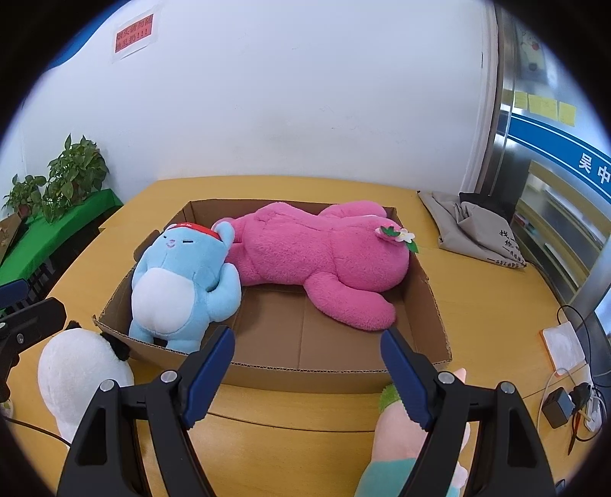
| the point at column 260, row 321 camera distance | 32.6 cm |
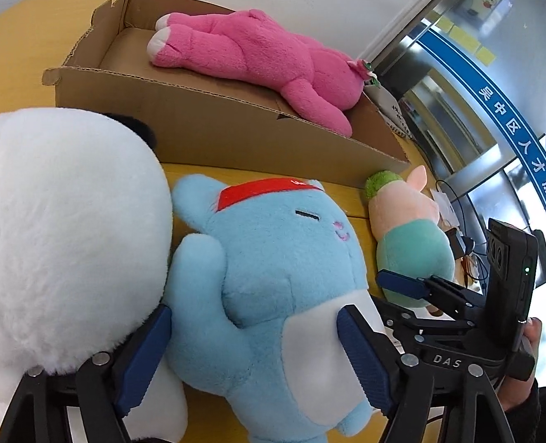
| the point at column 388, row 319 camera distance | 16.0 cm |
